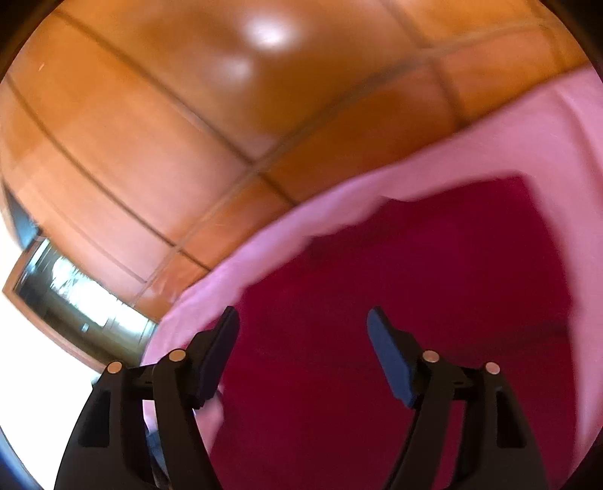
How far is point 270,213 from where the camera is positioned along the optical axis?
46.1 centimetres

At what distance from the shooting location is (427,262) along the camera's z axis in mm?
202

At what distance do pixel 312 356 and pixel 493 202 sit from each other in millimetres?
258

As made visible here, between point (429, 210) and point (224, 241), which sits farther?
point (224, 241)

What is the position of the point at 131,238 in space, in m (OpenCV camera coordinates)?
(-0.488, -0.047, 0.540)

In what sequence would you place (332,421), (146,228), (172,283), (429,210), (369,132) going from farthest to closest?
(172,283) → (146,228) → (369,132) → (429,210) → (332,421)

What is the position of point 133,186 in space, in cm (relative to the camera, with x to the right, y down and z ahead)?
(-38.1, -15.6, 41.3)

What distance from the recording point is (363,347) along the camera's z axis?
20.1 cm

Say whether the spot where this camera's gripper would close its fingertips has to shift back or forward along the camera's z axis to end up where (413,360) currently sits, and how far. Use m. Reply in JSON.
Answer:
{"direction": "back", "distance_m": 0.055}

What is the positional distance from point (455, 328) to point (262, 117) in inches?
14.26

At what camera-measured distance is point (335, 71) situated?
23.7 centimetres

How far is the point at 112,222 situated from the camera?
497 mm

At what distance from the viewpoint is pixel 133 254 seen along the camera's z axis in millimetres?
590

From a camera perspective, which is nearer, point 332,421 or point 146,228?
point 332,421

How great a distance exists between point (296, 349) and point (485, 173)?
314 millimetres

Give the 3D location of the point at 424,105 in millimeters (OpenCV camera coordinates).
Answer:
(183, -218, 252)

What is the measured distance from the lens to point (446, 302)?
17.0 centimetres

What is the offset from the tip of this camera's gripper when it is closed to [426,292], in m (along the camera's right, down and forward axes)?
(0.115, -0.002, 0.060)

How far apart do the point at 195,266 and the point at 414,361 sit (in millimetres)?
647

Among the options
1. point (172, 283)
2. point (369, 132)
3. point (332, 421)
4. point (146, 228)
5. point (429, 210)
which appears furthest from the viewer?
point (172, 283)

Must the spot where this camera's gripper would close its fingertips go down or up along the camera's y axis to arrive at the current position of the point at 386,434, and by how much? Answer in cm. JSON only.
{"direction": "down", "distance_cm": 11.0}

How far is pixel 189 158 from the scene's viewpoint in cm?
37.1

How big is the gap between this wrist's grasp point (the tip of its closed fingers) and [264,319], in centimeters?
20.4

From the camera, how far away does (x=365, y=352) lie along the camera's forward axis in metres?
0.195

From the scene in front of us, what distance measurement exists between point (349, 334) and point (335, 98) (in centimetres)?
30.7

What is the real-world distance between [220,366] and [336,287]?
194mm

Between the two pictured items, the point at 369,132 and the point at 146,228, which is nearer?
the point at 369,132
